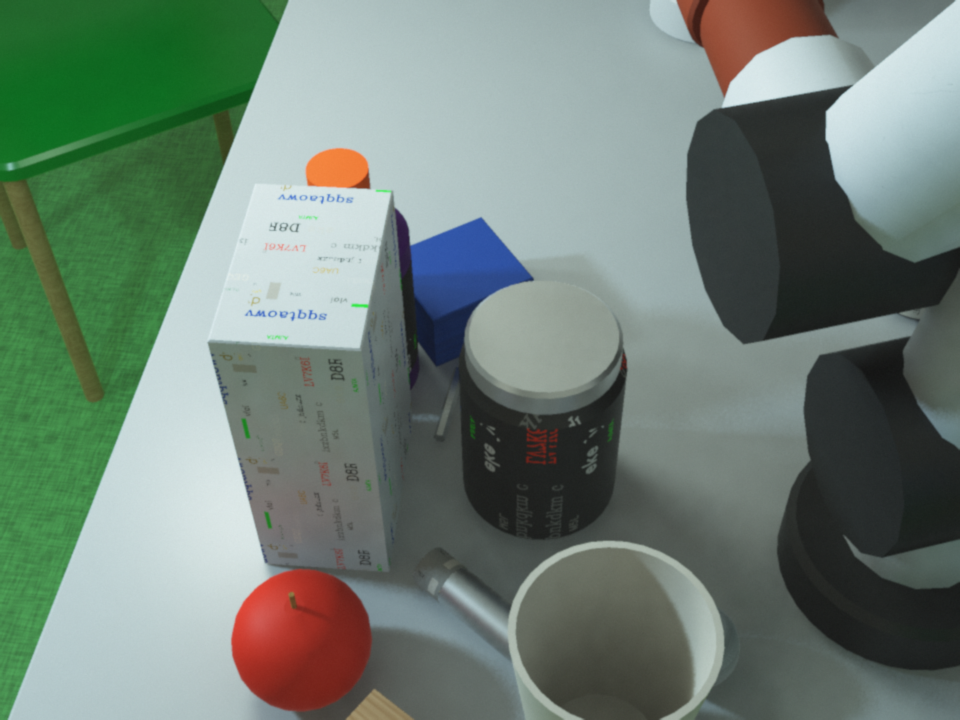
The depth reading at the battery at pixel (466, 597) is 0.603m.
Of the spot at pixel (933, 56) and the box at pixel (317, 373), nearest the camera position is the spot at pixel (933, 56).
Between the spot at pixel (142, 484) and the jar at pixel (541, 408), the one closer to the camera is the jar at pixel (541, 408).
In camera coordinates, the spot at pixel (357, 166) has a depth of 0.613m.
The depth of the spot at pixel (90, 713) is 0.589m.
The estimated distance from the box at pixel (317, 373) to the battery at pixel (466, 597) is 0.145m.
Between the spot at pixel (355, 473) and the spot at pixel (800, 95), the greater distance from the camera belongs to the spot at pixel (355, 473).
